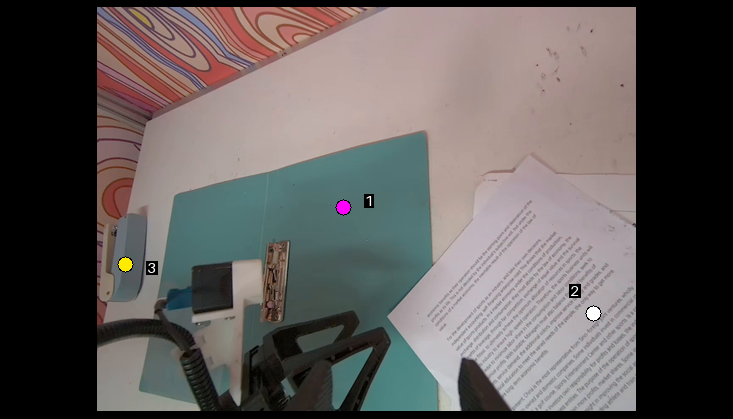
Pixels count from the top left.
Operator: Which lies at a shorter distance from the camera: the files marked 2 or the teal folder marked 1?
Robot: The closer one is the files.
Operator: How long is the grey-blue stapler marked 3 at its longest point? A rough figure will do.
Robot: Looks like 6 inches.
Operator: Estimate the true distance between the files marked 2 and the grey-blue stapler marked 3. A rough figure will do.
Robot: Somewhere around 27 inches.
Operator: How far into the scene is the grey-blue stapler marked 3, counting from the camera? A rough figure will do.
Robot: Estimated at 20 inches.
